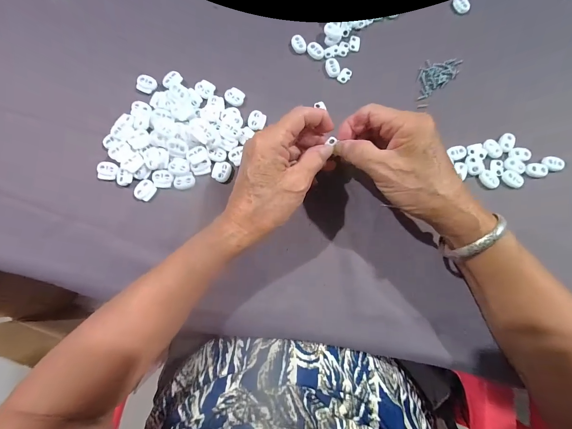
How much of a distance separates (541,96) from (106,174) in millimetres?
626

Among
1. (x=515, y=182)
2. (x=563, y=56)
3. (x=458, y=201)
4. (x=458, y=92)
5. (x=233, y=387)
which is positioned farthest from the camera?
(x=458, y=92)

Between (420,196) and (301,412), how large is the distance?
0.202 meters

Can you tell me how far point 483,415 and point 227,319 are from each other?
11.68 inches

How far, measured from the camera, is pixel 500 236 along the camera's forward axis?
7.95 inches

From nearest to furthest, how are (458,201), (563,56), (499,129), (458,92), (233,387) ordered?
(458,201)
(233,387)
(563,56)
(499,129)
(458,92)

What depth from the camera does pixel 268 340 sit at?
28.0 centimetres

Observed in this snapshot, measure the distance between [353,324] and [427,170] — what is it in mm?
170

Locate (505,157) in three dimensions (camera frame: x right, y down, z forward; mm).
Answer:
(244, -64, 293)

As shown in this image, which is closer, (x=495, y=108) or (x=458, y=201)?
(x=458, y=201)

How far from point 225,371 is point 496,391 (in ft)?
0.961

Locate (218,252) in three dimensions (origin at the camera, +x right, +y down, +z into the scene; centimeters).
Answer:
(-5.3, 3.0, 20.6)

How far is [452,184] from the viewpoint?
20.3cm

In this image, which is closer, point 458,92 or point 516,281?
point 516,281

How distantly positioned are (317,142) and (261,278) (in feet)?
0.482

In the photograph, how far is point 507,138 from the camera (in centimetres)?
29.3

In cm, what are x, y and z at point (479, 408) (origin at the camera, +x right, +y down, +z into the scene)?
(21.4, 21.5, 29.1)

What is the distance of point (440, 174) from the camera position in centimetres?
20.2

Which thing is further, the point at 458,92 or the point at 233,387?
the point at 458,92

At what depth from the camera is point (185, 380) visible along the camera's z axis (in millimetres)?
292

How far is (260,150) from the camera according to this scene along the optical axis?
207 mm

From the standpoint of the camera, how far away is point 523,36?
0.435m

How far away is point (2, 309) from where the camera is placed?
563 millimetres
